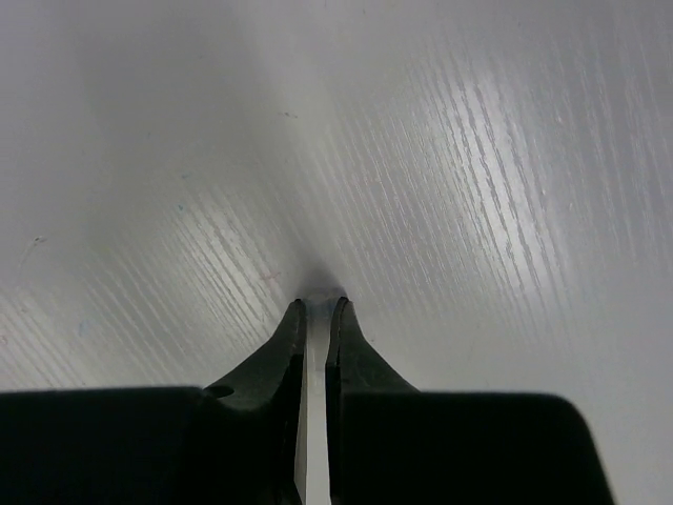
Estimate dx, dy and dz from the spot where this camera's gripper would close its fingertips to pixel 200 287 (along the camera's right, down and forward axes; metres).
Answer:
(-0.046, -0.007, 0.004)

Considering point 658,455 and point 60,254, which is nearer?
point 60,254

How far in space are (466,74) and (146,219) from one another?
0.378 feet

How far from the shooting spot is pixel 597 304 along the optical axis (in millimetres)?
150

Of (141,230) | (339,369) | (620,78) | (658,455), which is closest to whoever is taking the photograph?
(339,369)

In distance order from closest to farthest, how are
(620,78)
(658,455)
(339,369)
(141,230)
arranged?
(339,369), (620,78), (141,230), (658,455)

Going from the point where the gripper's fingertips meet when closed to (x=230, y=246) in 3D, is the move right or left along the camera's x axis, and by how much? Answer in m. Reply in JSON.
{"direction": "left", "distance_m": 0.033}

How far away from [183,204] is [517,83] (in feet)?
0.374

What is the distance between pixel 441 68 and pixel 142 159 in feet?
0.327

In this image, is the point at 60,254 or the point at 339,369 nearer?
the point at 339,369

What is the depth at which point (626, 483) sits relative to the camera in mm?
180

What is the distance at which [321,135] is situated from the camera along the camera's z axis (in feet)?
0.433

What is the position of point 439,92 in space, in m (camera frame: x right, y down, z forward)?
(0.031, -0.050, 0.126)

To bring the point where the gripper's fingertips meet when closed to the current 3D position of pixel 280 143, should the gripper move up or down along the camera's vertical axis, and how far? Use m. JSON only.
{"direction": "up", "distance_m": 0.055}

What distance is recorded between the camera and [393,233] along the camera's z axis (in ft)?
0.469

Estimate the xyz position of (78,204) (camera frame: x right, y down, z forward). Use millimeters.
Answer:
(-90, -18, 143)

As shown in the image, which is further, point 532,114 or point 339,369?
point 532,114

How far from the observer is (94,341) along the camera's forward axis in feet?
0.536

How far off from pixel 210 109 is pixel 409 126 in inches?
2.47

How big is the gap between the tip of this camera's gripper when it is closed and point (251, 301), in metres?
0.027

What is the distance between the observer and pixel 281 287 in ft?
0.498

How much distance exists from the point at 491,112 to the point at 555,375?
104 millimetres

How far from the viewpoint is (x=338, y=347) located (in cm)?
9.9

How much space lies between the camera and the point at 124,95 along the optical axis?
13.0cm

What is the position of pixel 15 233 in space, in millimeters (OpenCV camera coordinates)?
(-117, -8, 148)

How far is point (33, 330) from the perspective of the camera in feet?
0.534

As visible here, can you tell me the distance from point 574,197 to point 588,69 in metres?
0.039
